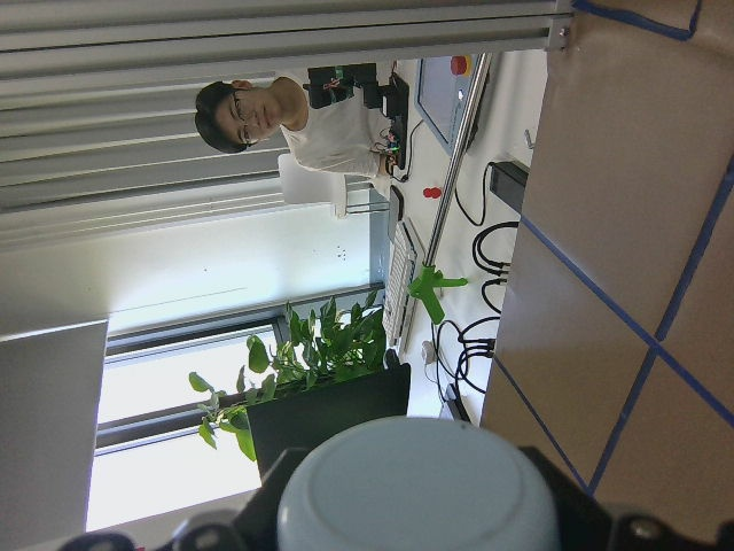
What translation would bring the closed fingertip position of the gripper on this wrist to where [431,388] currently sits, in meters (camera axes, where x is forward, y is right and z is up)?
(1.161, 0.143, -0.222)

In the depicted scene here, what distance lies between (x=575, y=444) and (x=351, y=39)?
516 millimetres

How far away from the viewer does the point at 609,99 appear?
1.587ft

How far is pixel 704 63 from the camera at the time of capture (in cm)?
38.6

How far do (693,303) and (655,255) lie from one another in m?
0.05

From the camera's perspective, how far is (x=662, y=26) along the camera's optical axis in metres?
0.41

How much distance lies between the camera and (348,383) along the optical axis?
3.216 ft

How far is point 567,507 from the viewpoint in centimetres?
11.9

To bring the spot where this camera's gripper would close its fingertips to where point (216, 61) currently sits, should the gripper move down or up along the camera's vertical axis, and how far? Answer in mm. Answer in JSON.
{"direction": "up", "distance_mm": 229}

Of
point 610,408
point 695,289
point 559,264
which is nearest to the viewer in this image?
point 695,289

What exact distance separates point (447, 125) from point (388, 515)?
2.858 feet

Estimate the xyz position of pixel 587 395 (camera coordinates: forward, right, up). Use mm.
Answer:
(599, 245, -135)

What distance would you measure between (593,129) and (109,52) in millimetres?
425

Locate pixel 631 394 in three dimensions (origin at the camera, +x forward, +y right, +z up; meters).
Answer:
(0.527, 0.259, -0.117)

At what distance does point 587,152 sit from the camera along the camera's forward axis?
525mm

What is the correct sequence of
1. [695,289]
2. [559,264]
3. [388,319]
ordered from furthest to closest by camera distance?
[388,319] → [559,264] → [695,289]

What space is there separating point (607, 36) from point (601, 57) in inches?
0.75

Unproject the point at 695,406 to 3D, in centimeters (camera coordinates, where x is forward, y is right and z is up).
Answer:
(45.2, 27.7, -11.2)

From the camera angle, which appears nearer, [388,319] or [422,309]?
[422,309]

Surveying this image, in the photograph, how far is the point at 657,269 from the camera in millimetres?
465

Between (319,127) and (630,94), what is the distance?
1137 millimetres

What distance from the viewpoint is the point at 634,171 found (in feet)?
1.54

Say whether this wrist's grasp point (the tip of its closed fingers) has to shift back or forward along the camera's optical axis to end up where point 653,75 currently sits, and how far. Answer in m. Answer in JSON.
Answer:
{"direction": "forward", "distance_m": 0.272}

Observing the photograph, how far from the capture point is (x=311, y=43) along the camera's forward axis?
44.2 centimetres

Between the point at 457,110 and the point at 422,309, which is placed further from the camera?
the point at 422,309

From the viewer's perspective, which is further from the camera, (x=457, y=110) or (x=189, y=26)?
(x=457, y=110)

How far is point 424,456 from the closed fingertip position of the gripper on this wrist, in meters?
0.04
